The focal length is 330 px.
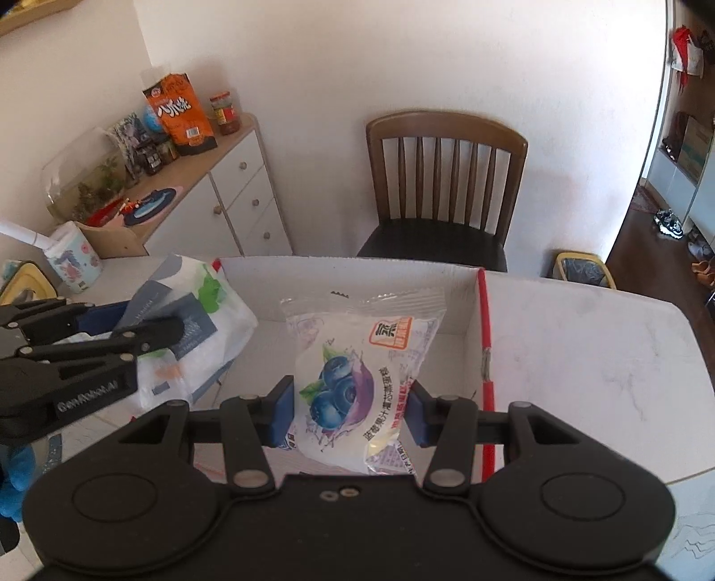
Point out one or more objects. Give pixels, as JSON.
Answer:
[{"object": "white marbled table", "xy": [581, 340]}, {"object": "wooden chair", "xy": [443, 179]}, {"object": "clear snack bag", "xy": [358, 358]}, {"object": "box", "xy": [358, 277]}, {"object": "white cabinet", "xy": [233, 192]}, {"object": "tissue pack", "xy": [201, 313]}]

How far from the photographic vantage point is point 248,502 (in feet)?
0.16

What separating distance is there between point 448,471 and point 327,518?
1.04 inches

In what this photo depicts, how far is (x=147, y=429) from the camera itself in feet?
0.23

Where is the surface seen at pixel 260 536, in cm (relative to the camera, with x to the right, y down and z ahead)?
(-1.6, 3.6, 4.1)

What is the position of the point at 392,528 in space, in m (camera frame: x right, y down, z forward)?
(0.005, 0.036, 0.045)

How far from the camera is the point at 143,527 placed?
36mm

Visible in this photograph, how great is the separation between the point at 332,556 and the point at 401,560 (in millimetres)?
10

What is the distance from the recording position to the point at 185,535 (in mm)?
37

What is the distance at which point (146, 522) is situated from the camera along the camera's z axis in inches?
1.46

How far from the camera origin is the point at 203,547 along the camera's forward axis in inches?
1.43

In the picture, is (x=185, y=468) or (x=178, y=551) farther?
(x=185, y=468)

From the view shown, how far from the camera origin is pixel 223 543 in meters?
0.04

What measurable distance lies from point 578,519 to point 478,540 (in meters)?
0.02

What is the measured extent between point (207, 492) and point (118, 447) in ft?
0.09

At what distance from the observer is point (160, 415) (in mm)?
76
